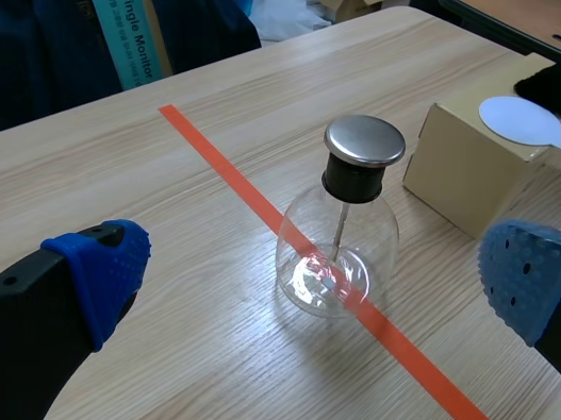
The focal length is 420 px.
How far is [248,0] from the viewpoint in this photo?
6.598 feet

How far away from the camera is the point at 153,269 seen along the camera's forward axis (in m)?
0.366

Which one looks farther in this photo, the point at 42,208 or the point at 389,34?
the point at 389,34

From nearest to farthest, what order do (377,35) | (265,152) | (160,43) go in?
(265,152) → (160,43) → (377,35)

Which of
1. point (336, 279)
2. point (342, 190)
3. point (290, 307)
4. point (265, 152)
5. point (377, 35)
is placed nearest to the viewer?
point (342, 190)

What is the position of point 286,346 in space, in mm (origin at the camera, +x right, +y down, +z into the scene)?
(5, 106, 323)

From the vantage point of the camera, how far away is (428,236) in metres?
0.403

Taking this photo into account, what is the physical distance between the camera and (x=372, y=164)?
0.241 m

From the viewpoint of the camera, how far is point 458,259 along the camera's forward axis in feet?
1.265

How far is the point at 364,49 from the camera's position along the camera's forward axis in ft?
2.134

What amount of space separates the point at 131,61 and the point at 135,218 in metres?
0.313

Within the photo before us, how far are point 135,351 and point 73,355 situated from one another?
0.251 meters

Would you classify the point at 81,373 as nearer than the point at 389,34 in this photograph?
Yes

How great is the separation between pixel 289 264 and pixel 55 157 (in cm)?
30.7

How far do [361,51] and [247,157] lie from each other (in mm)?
300

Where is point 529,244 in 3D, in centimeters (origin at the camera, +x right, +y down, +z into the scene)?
(5.1, 0.7, 8.4)

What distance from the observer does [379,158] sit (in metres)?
0.242

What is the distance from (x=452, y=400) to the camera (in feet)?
0.978

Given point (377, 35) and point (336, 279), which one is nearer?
point (336, 279)

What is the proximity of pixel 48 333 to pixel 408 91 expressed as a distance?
57.2 cm

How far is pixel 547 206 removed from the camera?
43.7 cm

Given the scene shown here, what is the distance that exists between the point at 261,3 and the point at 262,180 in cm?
218.2

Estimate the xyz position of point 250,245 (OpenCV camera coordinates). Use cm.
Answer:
(-2.7, 3.3, 38.7)
